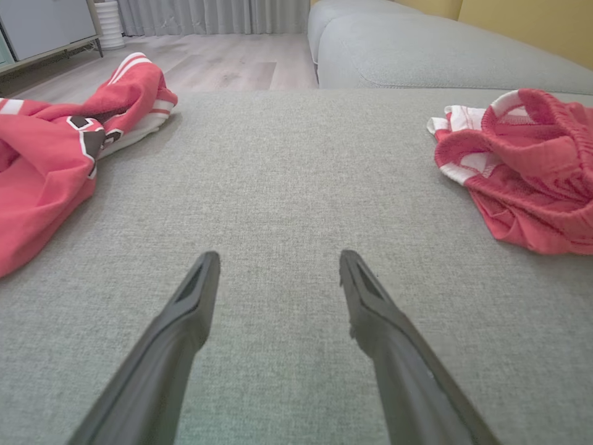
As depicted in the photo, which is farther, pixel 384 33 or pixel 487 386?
pixel 384 33

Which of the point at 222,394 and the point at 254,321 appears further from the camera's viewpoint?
the point at 254,321

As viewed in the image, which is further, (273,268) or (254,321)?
(273,268)

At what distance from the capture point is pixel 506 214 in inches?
7.00

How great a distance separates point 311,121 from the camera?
0.30m

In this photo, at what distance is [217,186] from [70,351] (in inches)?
5.11

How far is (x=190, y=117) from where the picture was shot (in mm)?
319

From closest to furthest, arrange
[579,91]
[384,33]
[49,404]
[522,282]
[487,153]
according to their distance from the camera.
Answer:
[49,404] < [522,282] < [487,153] < [579,91] < [384,33]

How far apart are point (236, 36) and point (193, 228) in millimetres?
3551

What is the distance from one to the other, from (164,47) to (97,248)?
3.17 m

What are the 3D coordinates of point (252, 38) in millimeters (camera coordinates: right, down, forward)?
(-434, -1805, 2998)

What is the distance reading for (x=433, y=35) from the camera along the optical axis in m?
0.83

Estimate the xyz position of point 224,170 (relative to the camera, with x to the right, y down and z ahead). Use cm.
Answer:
(-5.5, -3.9, 22.8)

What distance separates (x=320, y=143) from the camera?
26.1 centimetres

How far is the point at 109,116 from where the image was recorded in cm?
25.2

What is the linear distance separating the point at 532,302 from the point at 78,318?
22.7 centimetres

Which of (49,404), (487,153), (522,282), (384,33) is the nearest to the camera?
(49,404)

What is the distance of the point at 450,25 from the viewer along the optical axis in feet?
3.31

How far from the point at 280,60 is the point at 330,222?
2.35 m

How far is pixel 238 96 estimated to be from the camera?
38.2 cm

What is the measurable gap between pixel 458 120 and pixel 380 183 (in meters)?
0.10

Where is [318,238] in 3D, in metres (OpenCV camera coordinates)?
(0.013, 0.010, 0.178)

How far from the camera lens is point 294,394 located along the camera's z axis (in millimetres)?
122
